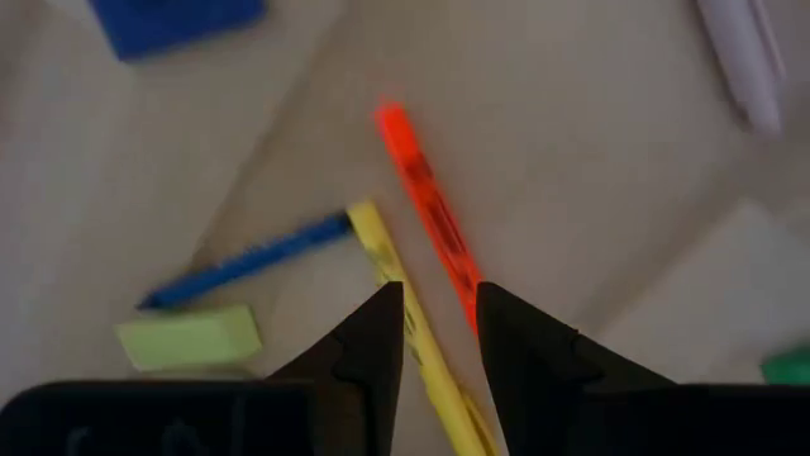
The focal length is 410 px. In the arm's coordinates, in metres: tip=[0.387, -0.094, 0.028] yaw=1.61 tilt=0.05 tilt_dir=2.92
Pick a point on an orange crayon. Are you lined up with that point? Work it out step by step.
Orange crayon: pixel (424, 196)
Where the gripper would land: (436, 259)
Gap right in the picture ≈ -0.005 m
Gap up in the picture ≈ 0.022 m
Picture right, in the arm's axes = (cos(yaw), sin(yaw)) = (cos(1.61), sin(1.61)) = (-0.039, 0.999)
Picture up, in the arm's axes = (-sin(yaw), cos(yaw)) = (-0.999, -0.039)
Move = gap right × picture right + gap up × picture up = -0.005 × (-0.039, 0.999) + 0.022 × (-0.999, -0.039) = (-0.022, -0.006) m
New position = tip + move = (0.387, -0.094) + (-0.022, -0.006) = (0.365, -0.100) m
Length of the move = √((-0.022)² + (-0.006)²) = 0.023 m
Lined up (within 0.02 m)? 0.023 ≥ 0.02, so no
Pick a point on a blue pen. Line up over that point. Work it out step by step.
Blue pen: pixel (247, 262)
Where the gripper would land: (436, 259)
Gap right in the picture ≈ -0.066 m
Gap up in the picture ≈ -0.001 m
Picture right, in the arm's axes = (cos(yaw), sin(yaw)) = (cos(1.61), sin(1.61)) = (-0.039, 0.999)
Picture up, in the arm's axes = (-sin(yaw), cos(yaw)) = (-0.999, -0.039)
Move = gap right × picture right + gap up × picture up = -0.066 × (-0.039, 0.999) + (-0.001) × (-0.999, -0.039) = (0.004, -0.066) m
New position = tip + move = (0.387, -0.094) + (0.004, -0.066) = (0.391, -0.160) m
Length of the move = √(0.004² + (-0.066)²) = 0.066 m
Lined up already (within 0.02 m)? 0.066 ≥ 0.02, so no
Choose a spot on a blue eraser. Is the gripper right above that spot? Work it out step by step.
Blue eraser: pixel (177, 23)
Where the gripper would land: (436, 259)
Gap right in the picture ≈ -0.074 m
Gap up in the picture ≈ 0.073 m
Picture right, in the arm's axes = (cos(yaw), sin(yaw)) = (cos(1.61), sin(1.61)) = (-0.039, 0.999)
Picture up, in the arm's axes = (-sin(yaw), cos(yaw)) = (-0.999, -0.039)
Move = gap right × picture right + gap up × picture up = -0.074 × (-0.039, 0.999) + 0.073 × (-0.999, -0.039) = (-0.070, -0.077) m
New position = tip + move = (0.387, -0.094) + (-0.070, -0.077) = (0.317, -0.171) m
Length of the move = √((-0.070)² + (-0.077)²) = 0.104 m
Lined up (within 0.02 m)? 0.104 ≥ 0.02, so no
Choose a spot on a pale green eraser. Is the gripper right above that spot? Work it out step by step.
Pale green eraser: pixel (187, 338)
Where the gripper would land: (436, 259)
Gap right in the picture ≈ -0.093 m
Gap up in the picture ≈ -0.033 m
Picture right, in the arm's axes = (cos(yaw), sin(yaw)) = (cos(1.61), sin(1.61)) = (-0.039, 0.999)
Picture up, in the arm's axes = (-sin(yaw), cos(yaw)) = (-0.999, -0.039)
Move = gap right × picture right + gap up × picture up = -0.093 × (-0.039, 0.999) + (-0.033) × (-0.999, -0.039) = (0.037, -0.092) m
New position = tip + move = (0.387, -0.094) + (0.037, -0.092) = (0.424, -0.186) m
Length of the move = √(0.037² + (-0.092)²) = 0.099 m
Lined up (within 0.02 m)? 0.099 ≥ 0.02, so no
